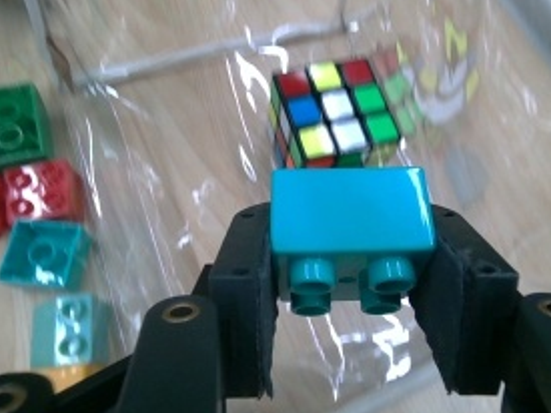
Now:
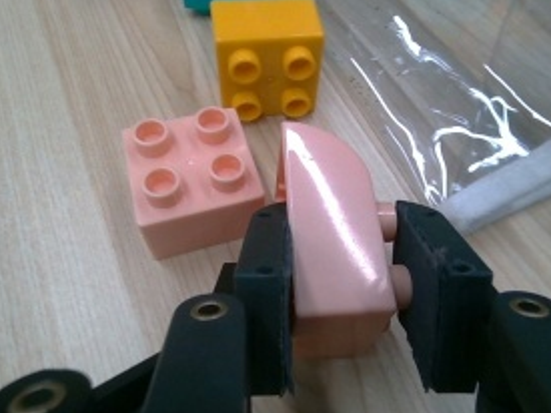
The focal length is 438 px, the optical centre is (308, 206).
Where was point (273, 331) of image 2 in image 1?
on the gripper
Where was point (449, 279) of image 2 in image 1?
on the gripper
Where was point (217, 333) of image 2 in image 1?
on the gripper
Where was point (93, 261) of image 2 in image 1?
out of view
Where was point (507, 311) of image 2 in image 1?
on the gripper
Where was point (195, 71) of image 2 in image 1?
[17, 345]
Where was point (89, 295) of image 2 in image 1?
out of view
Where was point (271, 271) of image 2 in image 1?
on the gripper
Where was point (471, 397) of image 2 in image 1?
on the gripper
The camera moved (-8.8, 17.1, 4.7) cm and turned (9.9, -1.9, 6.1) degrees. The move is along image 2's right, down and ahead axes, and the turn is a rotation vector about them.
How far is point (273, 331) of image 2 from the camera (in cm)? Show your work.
In image 1: it moves with the camera, so can't triangulate
Depth ≈ 6.9 cm
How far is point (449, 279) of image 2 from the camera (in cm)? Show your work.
In image 1: it moves with the camera, so can't triangulate
Depth ≈ 6.9 cm
